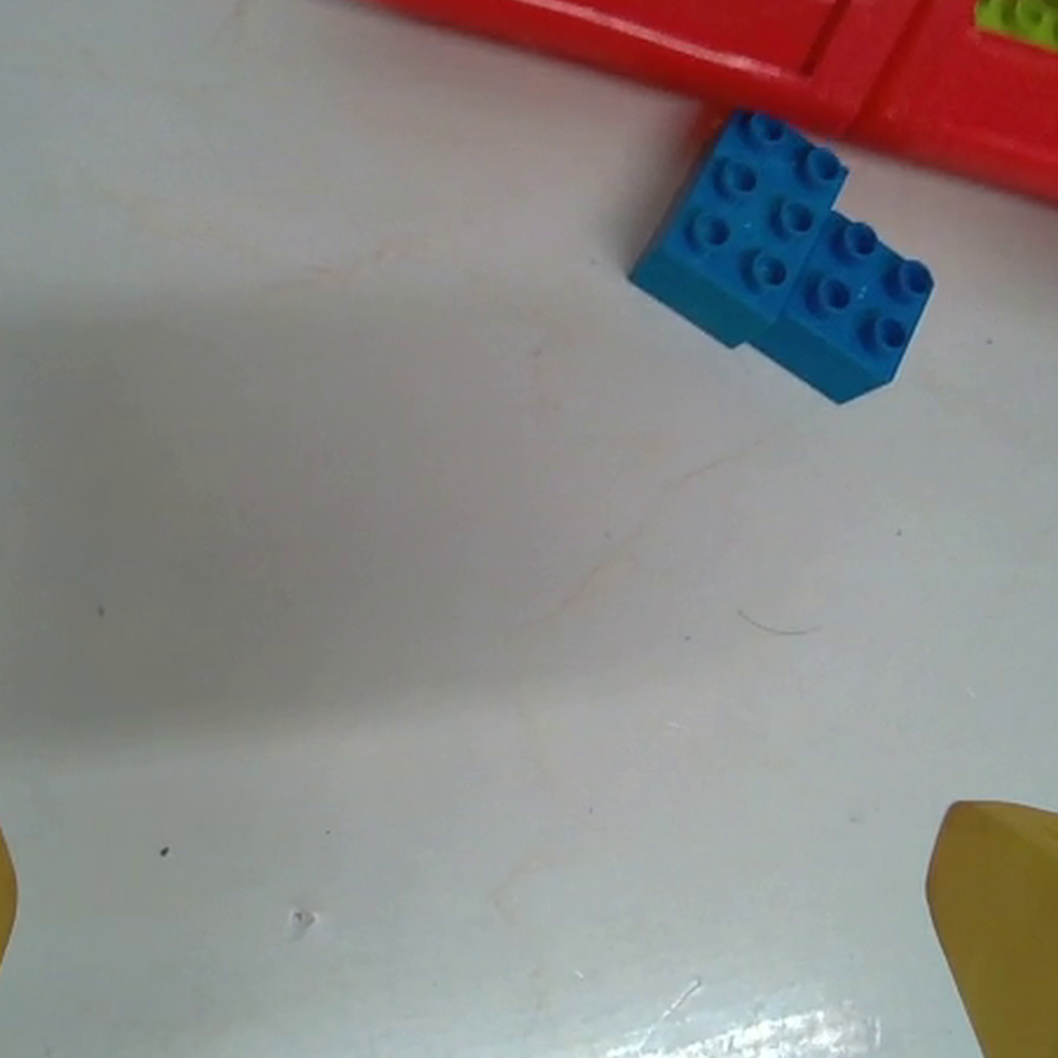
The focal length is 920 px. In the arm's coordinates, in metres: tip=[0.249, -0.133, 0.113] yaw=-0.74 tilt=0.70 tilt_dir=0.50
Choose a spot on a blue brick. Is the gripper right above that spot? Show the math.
Blue brick: at (724, 260)
Spot straight below the gripper: (340, 783)
Error right in the picture ≈ 0.081 m
Error up in the picture ≈ 0.112 m
Picture right, in the arm's axes = (cos(yaw), sin(yaw)) = (cos(-0.74), sin(-0.74)) = (0.738, -0.674)
Picture up, in the arm's axes = (-sin(yaw), cos(yaw)) = (0.674, 0.738)
Move = error right · picture right + error up · picture up = 0.081 · (0.738, -0.674) + 0.112 · (0.674, 0.738) = (0.135, 0.028) m
Goal = tip + move = (0.249, -0.133) + (0.135, 0.028) = (0.384, -0.105) m
Distance to move = √(0.135² + 0.028²) = 0.138 m
Lined up (within 0.02 m)? 0.138 ≥ 0.02, so no
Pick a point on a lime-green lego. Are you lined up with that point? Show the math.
Lime-green lego: at (1026, 19)
Spot straight below the gripper: (340, 783)
Error right in the picture ≈ 0.158 m
Error up in the picture ≈ 0.177 m
Picture right, in the arm's axes = (cos(yaw), sin(yaw)) = (cos(-0.74), sin(-0.74)) = (0.738, -0.674)
Picture up, in the arm's axes = (-sin(yaw), cos(yaw)) = (0.674, 0.738)
Move = error right · picture right + error up · picture up = 0.158 · (0.738, -0.674) + 0.177 · (0.674, 0.738) = (0.236, 0.024) m
Goal = tip + move = (0.249, -0.133) + (0.236, 0.024) = (0.485, -0.109) m
Distance to move = √(0.236² + 0.024²) = 0.237 m
Lined up (within 0.02 m)? 0.237 ≥ 0.02, so no
